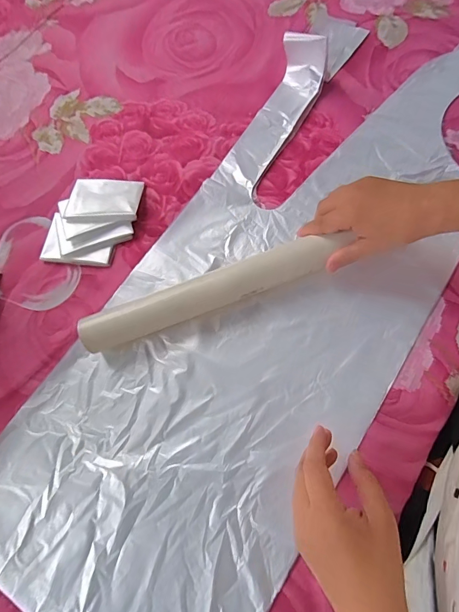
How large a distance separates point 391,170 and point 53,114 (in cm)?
46.6

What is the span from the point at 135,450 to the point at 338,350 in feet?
0.76

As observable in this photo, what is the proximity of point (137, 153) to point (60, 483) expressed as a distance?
39.9cm

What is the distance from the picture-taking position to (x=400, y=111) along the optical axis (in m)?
0.45

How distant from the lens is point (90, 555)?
0.34m

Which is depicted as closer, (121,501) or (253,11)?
(121,501)

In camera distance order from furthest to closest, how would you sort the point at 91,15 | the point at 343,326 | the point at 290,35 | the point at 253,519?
the point at 91,15
the point at 290,35
the point at 343,326
the point at 253,519

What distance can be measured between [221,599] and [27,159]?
0.56 metres

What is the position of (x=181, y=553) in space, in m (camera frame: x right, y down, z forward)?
(-0.042, 0.227, 0.330)

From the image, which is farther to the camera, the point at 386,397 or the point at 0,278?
the point at 0,278

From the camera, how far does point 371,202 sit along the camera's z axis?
32.6 cm

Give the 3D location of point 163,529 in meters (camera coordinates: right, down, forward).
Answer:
(-0.059, 0.210, 0.340)

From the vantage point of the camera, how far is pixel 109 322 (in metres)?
0.38

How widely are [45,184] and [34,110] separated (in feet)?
0.43

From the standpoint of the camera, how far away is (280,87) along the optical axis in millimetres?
490

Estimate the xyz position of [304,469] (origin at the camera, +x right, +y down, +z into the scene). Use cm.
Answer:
(6.0, 12.8, 27.3)

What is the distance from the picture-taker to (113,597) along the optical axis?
32.7 centimetres

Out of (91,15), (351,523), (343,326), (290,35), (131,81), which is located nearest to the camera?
(351,523)

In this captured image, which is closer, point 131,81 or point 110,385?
point 110,385

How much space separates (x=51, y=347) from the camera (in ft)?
1.36

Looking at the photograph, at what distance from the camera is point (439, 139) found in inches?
16.97

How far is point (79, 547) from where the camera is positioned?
1.126ft

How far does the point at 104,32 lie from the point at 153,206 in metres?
0.33
